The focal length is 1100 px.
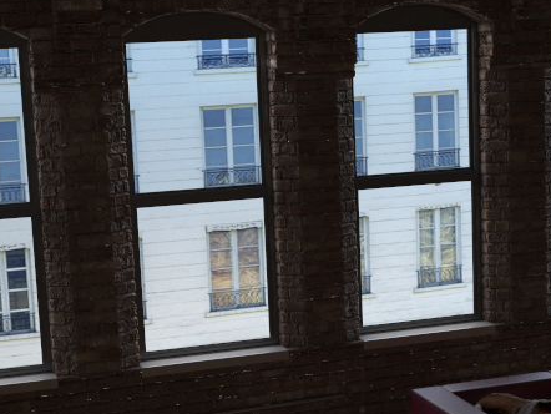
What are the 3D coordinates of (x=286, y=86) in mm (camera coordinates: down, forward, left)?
(-746, 6881, -64)

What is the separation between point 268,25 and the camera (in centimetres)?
673

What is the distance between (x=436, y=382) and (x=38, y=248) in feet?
9.12

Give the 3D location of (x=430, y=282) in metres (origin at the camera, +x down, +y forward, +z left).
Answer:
(0.51, 7.48, -1.05)

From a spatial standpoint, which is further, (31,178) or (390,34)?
(390,34)

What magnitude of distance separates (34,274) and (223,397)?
1411mm

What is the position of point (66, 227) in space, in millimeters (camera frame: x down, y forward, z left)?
(123, 6538, 1242)

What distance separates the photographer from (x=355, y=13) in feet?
22.6

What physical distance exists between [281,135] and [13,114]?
1644mm

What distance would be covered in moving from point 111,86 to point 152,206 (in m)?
0.80

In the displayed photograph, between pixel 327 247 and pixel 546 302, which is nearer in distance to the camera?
pixel 327 247

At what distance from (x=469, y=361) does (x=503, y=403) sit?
134cm

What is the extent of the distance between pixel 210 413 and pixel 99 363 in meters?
0.78

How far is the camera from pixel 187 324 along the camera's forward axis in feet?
23.0

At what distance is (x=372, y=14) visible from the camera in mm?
6919

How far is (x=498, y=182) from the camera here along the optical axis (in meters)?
7.40

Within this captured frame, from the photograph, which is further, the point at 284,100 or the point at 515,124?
the point at 515,124

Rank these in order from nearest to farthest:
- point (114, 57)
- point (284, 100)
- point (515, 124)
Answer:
1. point (114, 57)
2. point (284, 100)
3. point (515, 124)

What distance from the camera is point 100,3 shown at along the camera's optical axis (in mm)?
6240

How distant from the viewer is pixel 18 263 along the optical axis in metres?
6.64

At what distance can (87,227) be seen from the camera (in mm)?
6572

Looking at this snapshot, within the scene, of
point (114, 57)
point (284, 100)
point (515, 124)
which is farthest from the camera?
point (515, 124)

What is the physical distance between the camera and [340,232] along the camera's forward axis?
7064mm
